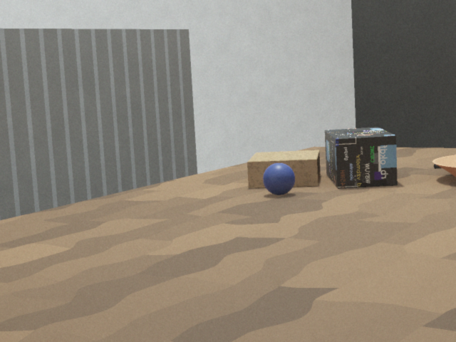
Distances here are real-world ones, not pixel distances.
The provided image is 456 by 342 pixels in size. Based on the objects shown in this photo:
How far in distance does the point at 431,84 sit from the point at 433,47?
0.239 ft

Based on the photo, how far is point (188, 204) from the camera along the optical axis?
39.14 inches

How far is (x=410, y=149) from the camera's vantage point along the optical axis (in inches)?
56.89

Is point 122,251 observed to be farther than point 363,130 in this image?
No

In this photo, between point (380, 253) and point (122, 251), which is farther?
point (122, 251)

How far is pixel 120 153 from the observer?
155.7 centimetres

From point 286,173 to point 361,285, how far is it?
1.369 feet

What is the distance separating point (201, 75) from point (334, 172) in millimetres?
2865

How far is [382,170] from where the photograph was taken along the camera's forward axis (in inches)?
41.27

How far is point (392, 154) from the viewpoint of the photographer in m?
1.04

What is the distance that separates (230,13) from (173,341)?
3.56 meters

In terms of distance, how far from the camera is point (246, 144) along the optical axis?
4.06 meters

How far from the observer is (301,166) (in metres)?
1.08

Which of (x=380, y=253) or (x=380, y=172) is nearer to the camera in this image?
(x=380, y=253)

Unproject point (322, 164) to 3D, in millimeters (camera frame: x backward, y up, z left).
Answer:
(-1307, 11, -149)

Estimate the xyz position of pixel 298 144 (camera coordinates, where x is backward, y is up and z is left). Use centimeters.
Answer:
(-422.8, 13.3, -36.2)

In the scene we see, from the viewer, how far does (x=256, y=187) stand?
43.03 inches

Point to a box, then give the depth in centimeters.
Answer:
[361,157], 104.7 centimeters
